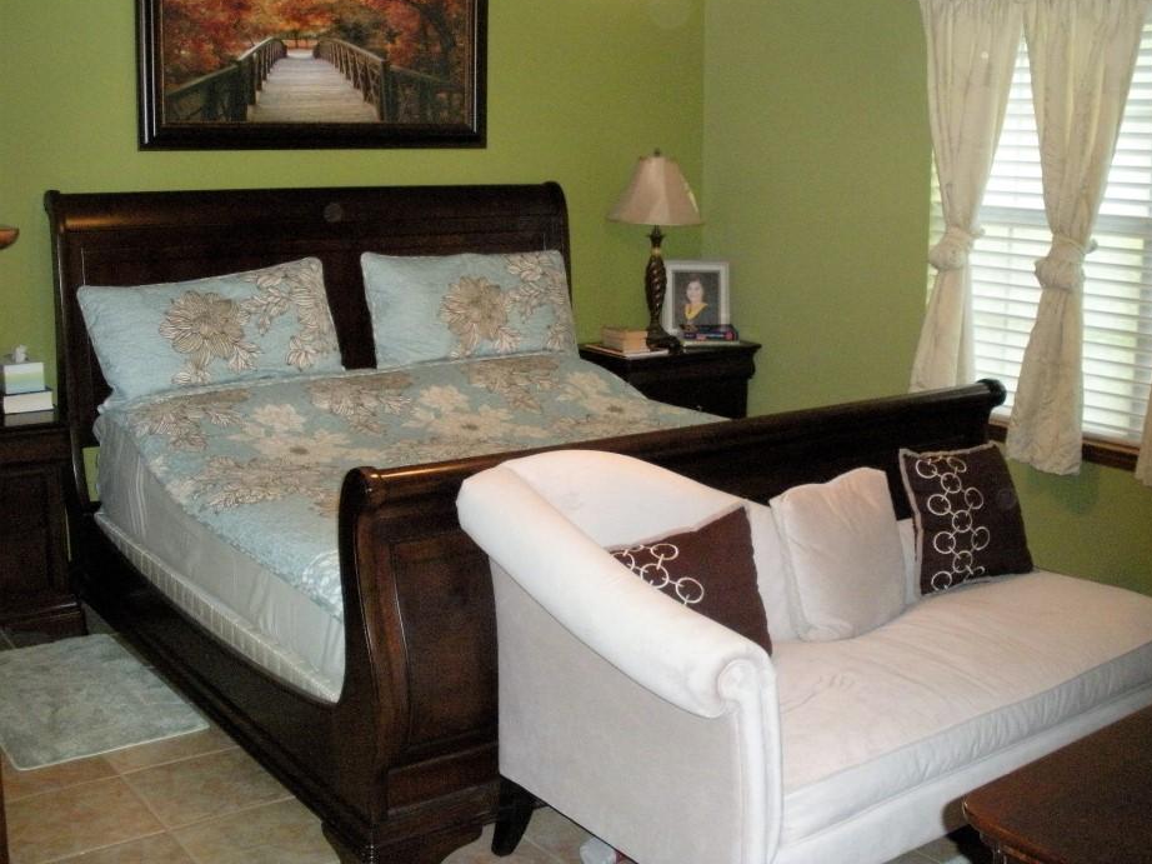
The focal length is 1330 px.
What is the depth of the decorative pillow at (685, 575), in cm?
276.5
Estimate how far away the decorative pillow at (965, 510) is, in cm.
346.2
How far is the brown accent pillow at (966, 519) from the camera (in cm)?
346.2
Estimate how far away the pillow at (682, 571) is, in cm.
276.5
